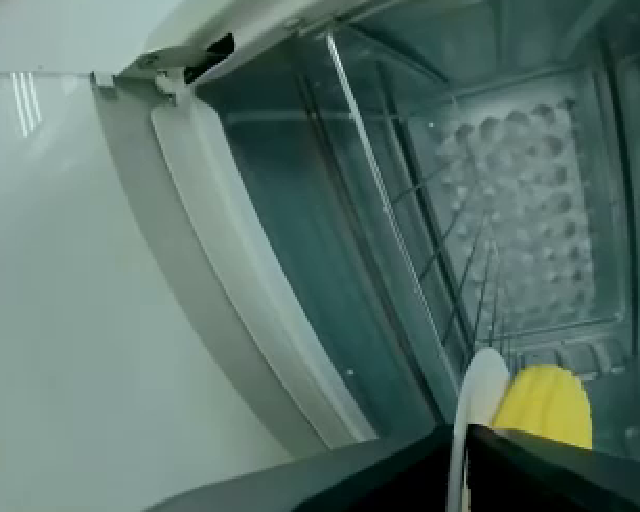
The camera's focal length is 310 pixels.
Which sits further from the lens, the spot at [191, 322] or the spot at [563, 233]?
The spot at [563, 233]
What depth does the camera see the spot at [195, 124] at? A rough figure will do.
0.12 m
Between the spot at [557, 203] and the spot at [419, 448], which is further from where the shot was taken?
The spot at [557, 203]
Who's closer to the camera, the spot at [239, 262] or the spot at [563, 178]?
The spot at [239, 262]
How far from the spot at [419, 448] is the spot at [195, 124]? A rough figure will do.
0.14 m
